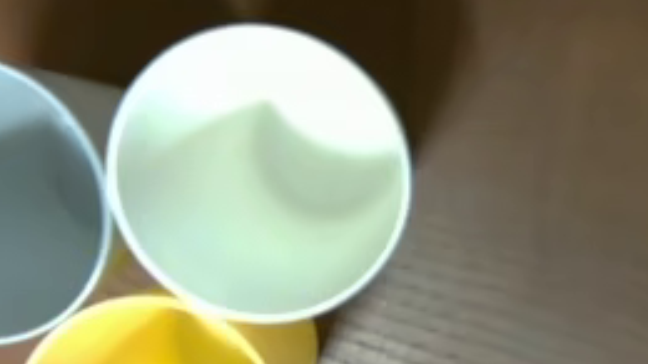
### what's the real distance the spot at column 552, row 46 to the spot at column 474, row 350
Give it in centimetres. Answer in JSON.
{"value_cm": 11.1}

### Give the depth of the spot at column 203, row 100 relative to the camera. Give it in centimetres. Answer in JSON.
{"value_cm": 25.6}

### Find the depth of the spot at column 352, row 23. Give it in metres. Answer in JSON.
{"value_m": 0.283}

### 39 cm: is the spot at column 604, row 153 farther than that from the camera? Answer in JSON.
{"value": false}

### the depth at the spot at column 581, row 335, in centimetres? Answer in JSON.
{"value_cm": 27.9}

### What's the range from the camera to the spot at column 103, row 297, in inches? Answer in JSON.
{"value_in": 12.4}

